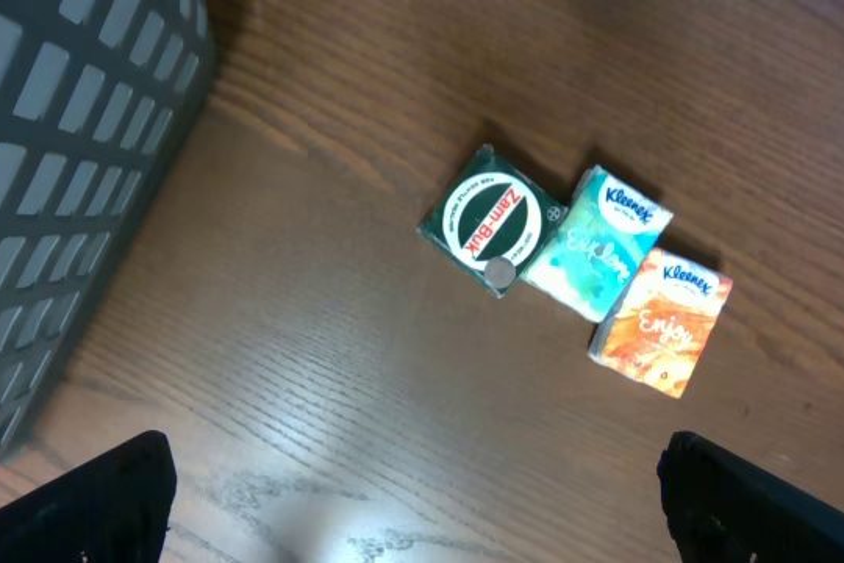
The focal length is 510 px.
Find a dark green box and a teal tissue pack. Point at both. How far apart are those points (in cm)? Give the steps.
Dark green box: at (493, 221), depth ≈ 28.5 cm
Teal tissue pack: at (583, 268), depth ≈ 28.0 cm
Difference across the image ≈ 5.6 cm
Depth difference = 28.5 − 28.0 = 0.5 cm
Total distance = √(difference across the image² + depth difference²) = √(5.6² + 0.5²) = 5.6 cm
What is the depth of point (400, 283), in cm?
31.3
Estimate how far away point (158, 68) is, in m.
0.23
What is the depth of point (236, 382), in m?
0.32
